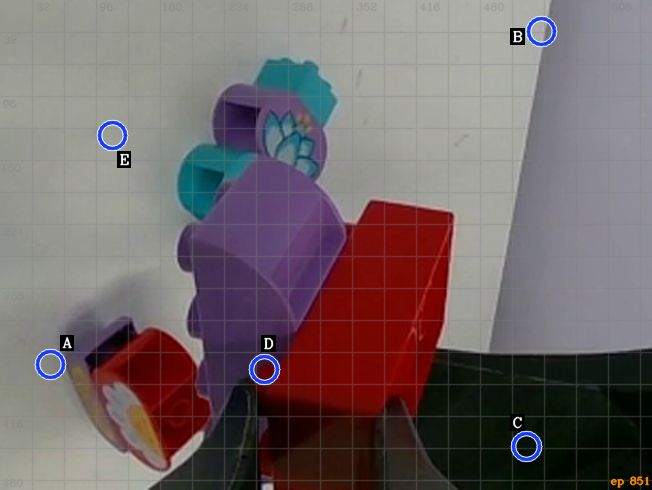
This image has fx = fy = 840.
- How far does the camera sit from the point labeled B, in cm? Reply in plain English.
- Estimated at 72.4 centimeters.
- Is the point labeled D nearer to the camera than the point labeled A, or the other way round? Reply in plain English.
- The closer one is the point labeled D.
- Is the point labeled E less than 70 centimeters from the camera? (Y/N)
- Y
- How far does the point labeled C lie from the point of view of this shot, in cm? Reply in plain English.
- It's 19.3 centimeters away.
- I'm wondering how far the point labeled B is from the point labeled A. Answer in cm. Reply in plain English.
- Straight line: 51.6 centimeters.
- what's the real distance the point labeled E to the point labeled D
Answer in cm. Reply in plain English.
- Roughly 27.3 centimeters.
